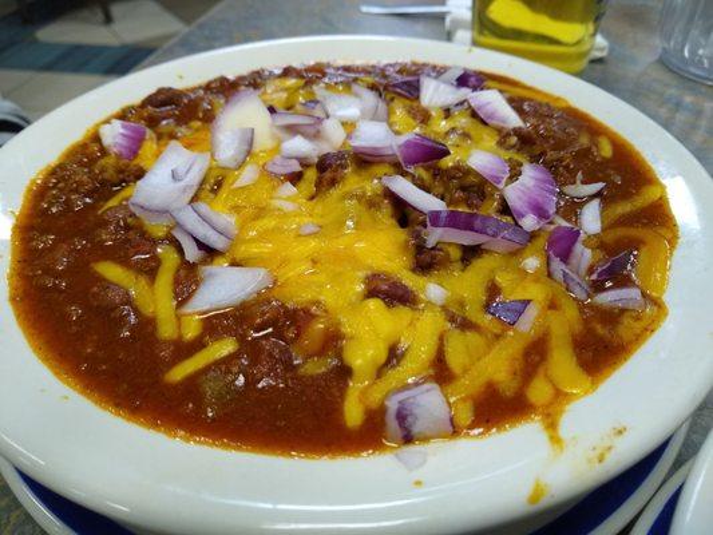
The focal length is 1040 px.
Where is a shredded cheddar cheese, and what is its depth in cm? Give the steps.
Position in the image: (202, 359)
Edges: (165, 380), (237, 341)
Apparent span = sqrt((237 - 165)**2 + (380 - 341)**2) = 82 px
True span ~ 1.8 cm
Distance from the camera = focal length * true span / apparent span = 1040 * 1.8 / 82 = 22.8 cm
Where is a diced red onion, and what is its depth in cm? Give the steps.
Position in the image: (474, 230)
Edges: (428, 224), (529, 238)
Apparent span = sqrt((529 - 428)**2 + (238 - 224)**2) = 102 px
True span ~ 2.4 cm
Distance from the camera = focal length * true span / apparent span = 1040 * 2.4 / 102 = 24.5 cm
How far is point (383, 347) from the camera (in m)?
0.222
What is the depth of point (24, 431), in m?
0.207
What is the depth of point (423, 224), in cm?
25.0
